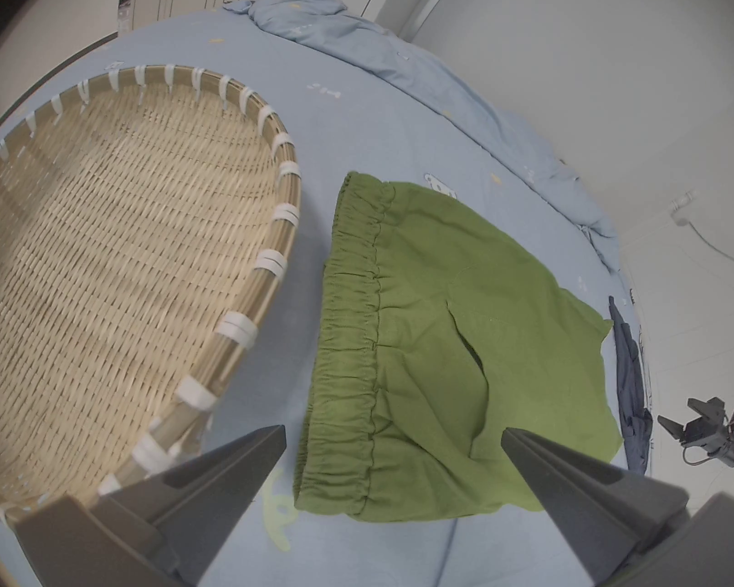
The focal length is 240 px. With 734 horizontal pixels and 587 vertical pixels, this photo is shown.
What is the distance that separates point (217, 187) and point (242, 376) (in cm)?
12.3

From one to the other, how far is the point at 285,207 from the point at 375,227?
0.07 metres

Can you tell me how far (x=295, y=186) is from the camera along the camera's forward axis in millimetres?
105

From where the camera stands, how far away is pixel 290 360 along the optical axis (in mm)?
140

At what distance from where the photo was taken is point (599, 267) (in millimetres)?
542

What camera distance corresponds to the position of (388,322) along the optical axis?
0.429 feet

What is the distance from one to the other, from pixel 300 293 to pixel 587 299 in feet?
1.86

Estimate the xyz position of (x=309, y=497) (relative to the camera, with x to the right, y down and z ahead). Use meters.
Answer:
(-0.029, 0.092, 0.084)

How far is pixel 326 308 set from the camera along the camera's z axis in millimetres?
123

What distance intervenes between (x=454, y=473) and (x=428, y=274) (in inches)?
5.21

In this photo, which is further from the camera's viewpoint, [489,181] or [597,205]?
[597,205]

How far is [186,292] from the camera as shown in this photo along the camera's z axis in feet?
0.40

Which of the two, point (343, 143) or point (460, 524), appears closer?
point (460, 524)

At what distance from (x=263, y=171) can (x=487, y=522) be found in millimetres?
332

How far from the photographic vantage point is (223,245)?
0.446ft

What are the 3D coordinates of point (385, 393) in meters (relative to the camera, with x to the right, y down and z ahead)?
(0.009, 0.050, 0.112)

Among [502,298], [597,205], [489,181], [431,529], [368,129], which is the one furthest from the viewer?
[597,205]

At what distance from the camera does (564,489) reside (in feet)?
0.12

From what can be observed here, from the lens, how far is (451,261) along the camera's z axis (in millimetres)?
180

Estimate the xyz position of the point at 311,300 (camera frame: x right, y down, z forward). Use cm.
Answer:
(-3.8, 0.5, 16.1)

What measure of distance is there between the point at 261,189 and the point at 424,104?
456 mm

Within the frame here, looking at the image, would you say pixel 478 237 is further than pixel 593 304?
No

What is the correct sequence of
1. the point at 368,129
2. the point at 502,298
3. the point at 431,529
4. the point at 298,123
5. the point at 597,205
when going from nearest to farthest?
the point at 431,529, the point at 502,298, the point at 298,123, the point at 368,129, the point at 597,205
